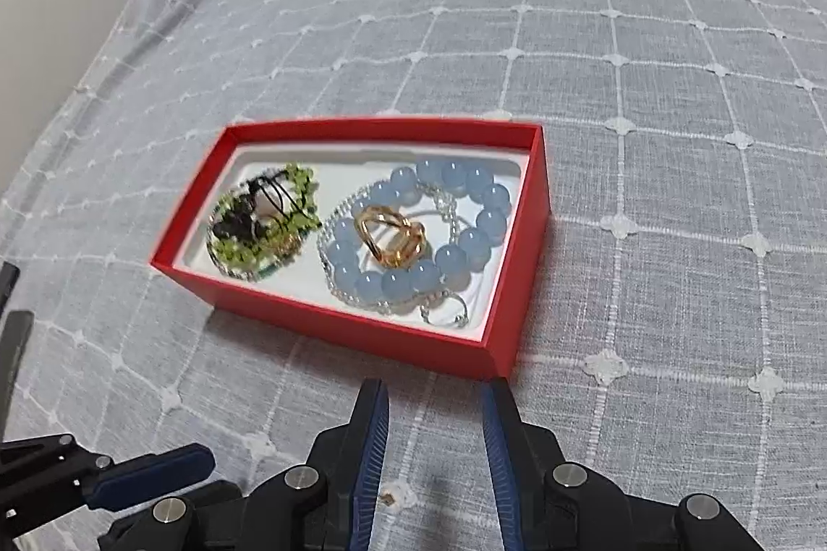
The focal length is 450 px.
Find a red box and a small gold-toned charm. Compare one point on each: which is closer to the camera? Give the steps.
Red box: pixel (488, 356), depth ≈ 12.2 cm
Small gold-toned charm: pixel (408, 238), depth ≈ 14.9 cm
Compare the depths: 12.2 < 14.9
Answer: red box
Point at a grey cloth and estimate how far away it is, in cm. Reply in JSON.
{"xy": [766, 72], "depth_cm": 18.8}
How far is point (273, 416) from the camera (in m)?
0.17
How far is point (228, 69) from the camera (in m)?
0.34
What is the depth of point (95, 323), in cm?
23.4
